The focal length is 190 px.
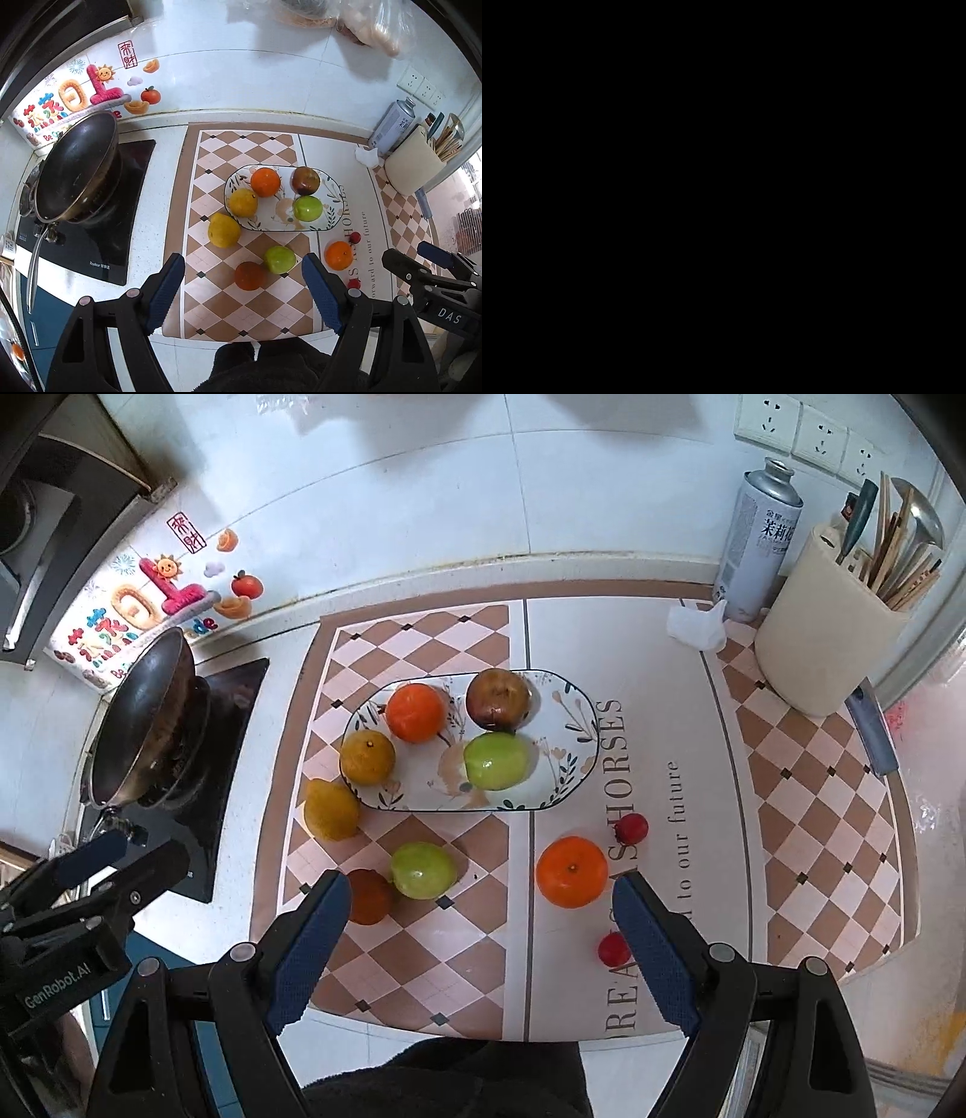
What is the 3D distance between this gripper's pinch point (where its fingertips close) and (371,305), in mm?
93

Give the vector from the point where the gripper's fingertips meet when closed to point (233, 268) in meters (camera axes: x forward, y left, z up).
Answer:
(0.221, 0.016, -0.091)

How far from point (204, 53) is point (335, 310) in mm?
485

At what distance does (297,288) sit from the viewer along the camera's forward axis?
338mm

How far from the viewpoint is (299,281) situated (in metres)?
0.343

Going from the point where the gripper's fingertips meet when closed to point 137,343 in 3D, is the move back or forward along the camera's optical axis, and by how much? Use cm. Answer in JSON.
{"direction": "back", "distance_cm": 8.5}

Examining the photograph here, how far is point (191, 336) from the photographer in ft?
0.942

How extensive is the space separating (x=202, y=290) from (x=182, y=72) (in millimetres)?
503

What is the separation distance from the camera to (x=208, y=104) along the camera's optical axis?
461 millimetres

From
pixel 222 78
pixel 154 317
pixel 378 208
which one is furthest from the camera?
pixel 378 208

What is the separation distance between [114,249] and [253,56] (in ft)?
1.811

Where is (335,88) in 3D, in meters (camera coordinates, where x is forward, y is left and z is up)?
(0.389, -0.257, 0.320)

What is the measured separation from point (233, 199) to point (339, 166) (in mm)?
331

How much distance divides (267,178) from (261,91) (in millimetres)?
255

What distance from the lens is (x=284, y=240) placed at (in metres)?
0.379

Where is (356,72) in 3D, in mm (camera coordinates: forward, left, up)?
(324, -300, 348)

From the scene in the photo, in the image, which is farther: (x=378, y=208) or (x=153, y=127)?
(x=153, y=127)

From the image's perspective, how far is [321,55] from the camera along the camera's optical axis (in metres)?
0.303

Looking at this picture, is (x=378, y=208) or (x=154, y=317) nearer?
(x=154, y=317)

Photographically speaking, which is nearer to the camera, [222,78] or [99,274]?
[99,274]

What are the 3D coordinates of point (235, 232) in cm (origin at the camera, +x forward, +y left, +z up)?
(33.4, 1.2, -5.0)

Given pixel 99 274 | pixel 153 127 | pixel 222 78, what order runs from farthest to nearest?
pixel 153 127 > pixel 222 78 > pixel 99 274

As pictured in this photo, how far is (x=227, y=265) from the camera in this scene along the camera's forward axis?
1.160 feet

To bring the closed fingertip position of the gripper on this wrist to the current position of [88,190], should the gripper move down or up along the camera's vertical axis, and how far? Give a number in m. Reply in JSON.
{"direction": "up", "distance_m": 0.061}

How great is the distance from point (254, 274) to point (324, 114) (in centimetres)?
49.7

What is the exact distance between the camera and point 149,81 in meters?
0.360

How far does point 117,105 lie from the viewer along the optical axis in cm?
40.7
